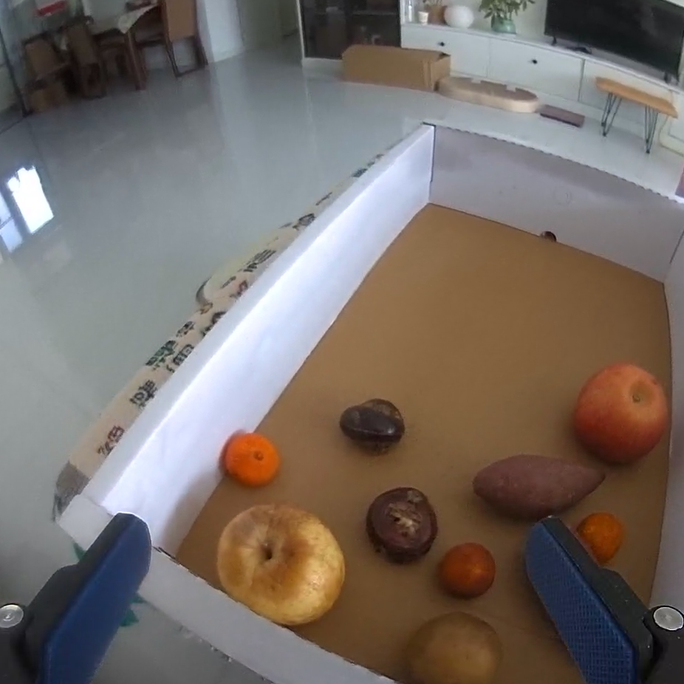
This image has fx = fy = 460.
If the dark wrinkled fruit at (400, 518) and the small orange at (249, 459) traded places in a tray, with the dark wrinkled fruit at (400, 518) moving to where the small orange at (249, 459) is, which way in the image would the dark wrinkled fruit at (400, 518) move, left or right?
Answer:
left
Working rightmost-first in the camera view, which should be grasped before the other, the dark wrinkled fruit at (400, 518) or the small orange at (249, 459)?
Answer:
the dark wrinkled fruit
